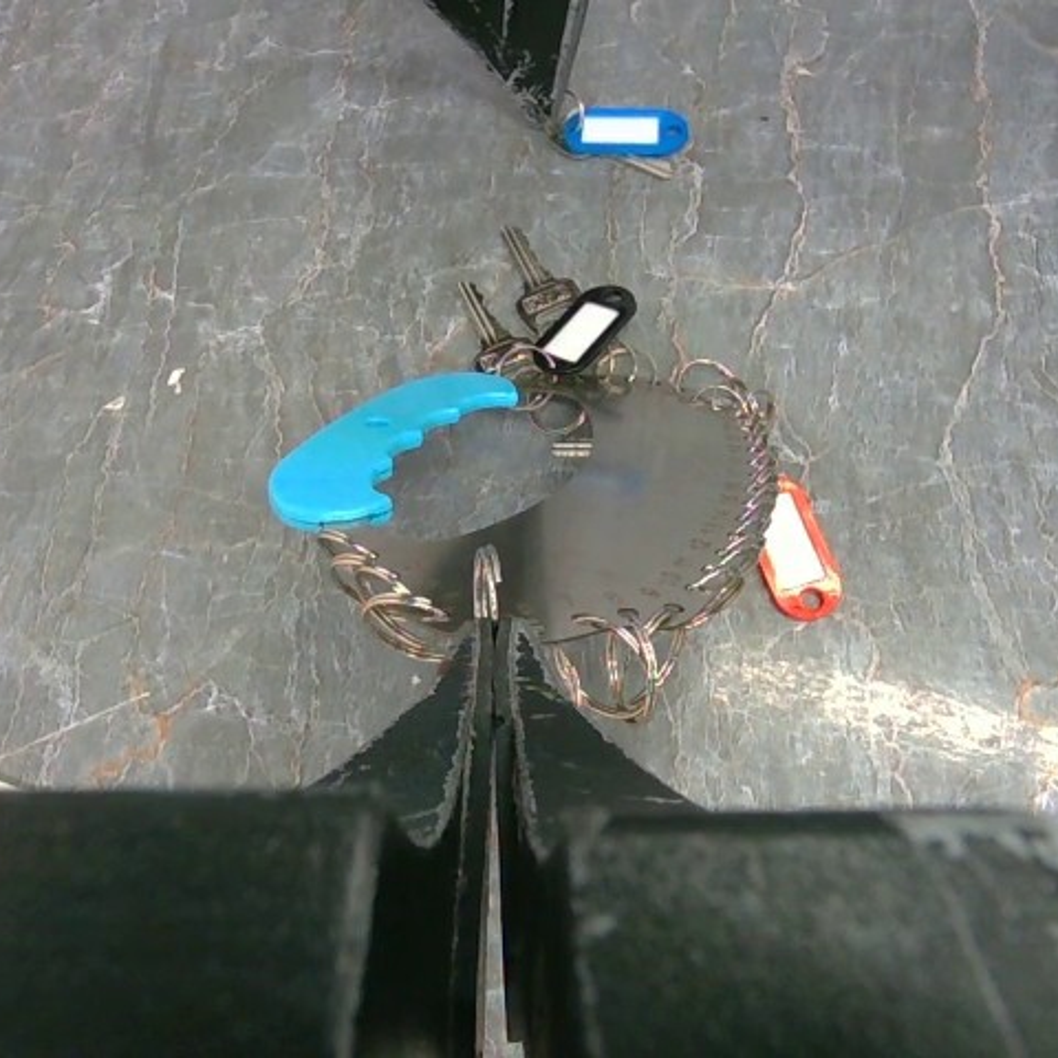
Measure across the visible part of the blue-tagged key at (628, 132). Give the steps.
Actual size ~ 4.9 cm
Opposite edges: (565, 132), (688, 132)
Size in the image = 688 - 565 = 123 px
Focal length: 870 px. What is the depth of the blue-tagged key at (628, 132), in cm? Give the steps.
Distance from the camera = focal length * actual size / size in the image = 870 * 4.9 / 123 = 34.7 cm
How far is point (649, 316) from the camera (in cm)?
31.3
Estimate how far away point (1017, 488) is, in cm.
27.4
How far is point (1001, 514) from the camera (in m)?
0.27
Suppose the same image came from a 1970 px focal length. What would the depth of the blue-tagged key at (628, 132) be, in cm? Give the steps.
Distance from the camera = focal length * actual size / size in the image = 1970 * 4.9 / 123 = 78.5 cm
